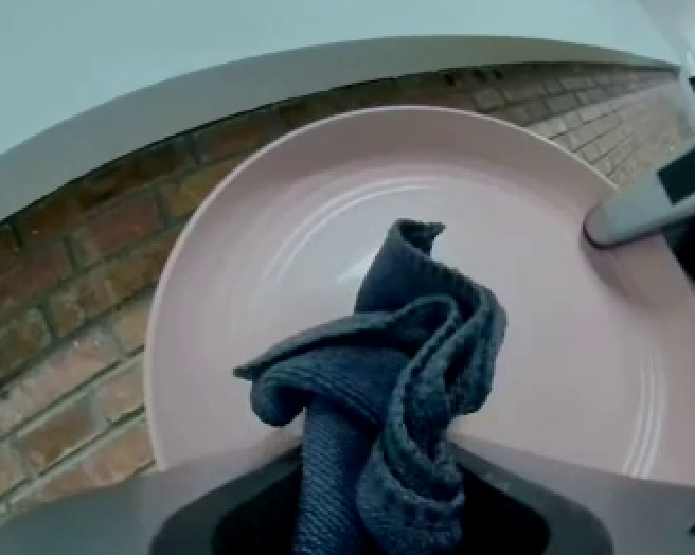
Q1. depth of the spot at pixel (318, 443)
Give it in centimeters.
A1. Somewhere near 9.1 centimeters.

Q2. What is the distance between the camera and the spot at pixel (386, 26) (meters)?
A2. The spot at pixel (386, 26) sits about 0.338 meters away.

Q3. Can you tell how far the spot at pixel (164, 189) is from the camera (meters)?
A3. I'd say 0.361 meters.

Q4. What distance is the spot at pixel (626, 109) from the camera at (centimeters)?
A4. About 100.6 centimeters from the camera.

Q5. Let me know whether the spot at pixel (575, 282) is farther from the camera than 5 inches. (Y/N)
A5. Y

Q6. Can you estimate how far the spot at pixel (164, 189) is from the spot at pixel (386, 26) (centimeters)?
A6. Best guess: 33.8 centimeters.

